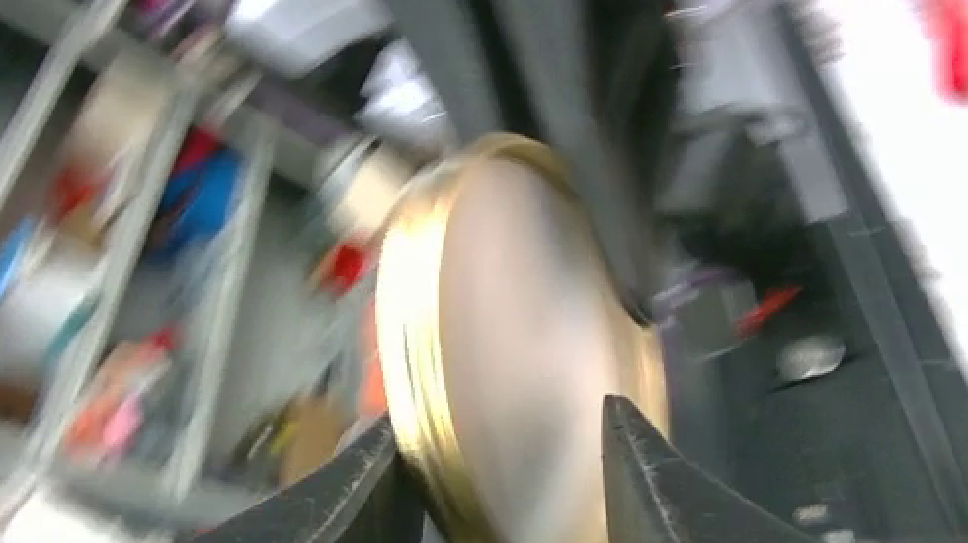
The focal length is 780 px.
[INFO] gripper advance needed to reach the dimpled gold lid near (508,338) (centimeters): 0.7
